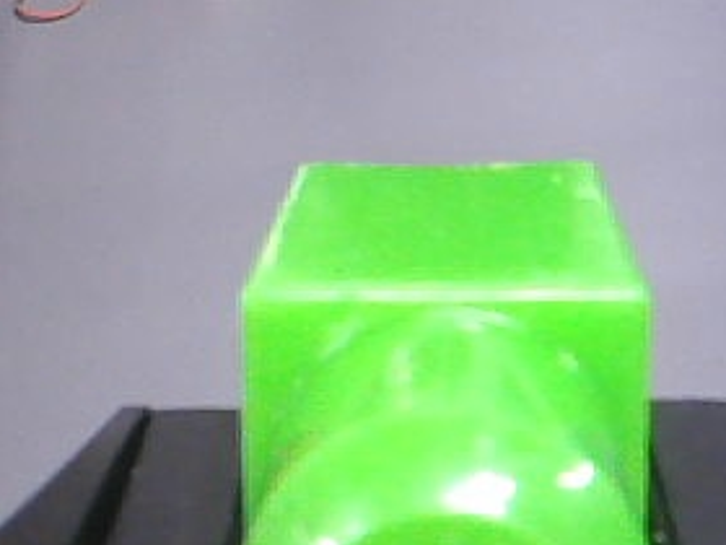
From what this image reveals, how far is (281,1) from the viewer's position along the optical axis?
83.17 inches

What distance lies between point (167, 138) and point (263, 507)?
1.811 m

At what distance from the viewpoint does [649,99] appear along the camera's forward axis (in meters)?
1.906

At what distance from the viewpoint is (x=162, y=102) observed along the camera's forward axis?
1.928 m

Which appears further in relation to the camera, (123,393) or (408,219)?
(123,393)

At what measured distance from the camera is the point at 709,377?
1540 mm

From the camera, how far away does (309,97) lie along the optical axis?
1929mm

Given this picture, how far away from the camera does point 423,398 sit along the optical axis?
91mm

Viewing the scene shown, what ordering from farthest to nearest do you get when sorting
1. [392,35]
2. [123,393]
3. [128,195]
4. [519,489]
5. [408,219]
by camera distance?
[392,35]
[128,195]
[123,393]
[408,219]
[519,489]

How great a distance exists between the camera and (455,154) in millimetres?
1826

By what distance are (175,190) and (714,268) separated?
73.9 centimetres

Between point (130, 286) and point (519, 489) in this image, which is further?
point (130, 286)

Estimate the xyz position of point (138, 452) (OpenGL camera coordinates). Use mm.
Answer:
(-19, -15, -111)

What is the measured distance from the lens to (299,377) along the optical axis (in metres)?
0.100

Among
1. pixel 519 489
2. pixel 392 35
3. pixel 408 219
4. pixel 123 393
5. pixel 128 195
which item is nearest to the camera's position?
pixel 519 489

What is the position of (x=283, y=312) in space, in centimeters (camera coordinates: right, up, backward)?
(-0.6, -0.3, -9.9)

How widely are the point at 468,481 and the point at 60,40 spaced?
2061mm

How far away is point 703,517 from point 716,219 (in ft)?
5.562

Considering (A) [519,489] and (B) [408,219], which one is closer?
(A) [519,489]

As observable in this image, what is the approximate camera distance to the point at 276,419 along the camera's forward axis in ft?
0.330

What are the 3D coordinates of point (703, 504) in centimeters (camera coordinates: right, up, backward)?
(2.6, -1.7, -9.9)

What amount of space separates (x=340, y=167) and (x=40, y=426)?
4.787 ft
